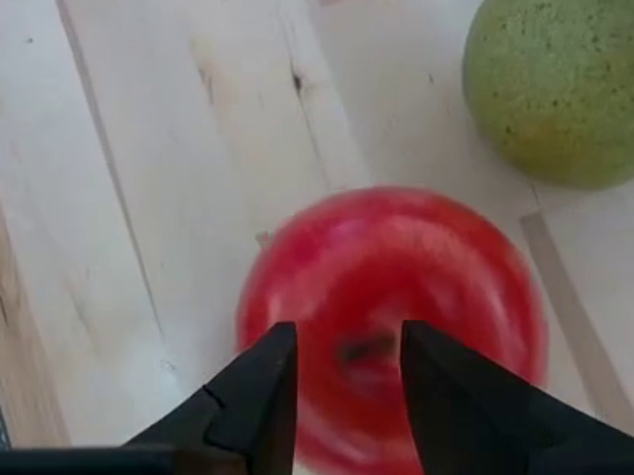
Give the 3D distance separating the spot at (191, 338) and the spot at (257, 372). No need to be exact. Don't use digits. Twelve centimetres.
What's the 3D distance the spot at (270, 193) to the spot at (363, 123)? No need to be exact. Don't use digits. Four centimetres.
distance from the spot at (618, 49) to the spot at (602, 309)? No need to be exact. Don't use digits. Nine centimetres.
